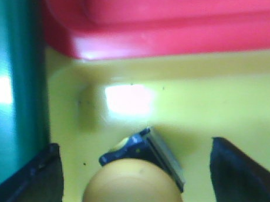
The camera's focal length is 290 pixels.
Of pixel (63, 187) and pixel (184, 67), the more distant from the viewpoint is pixel (184, 67).
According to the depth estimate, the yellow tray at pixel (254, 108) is 0.176 m from the camera.
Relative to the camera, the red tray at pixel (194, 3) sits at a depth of 0.173 m.
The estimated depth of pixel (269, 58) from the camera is 0.150 m.
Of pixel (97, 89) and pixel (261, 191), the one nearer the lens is pixel (261, 191).
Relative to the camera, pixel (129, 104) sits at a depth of 0.184 m.
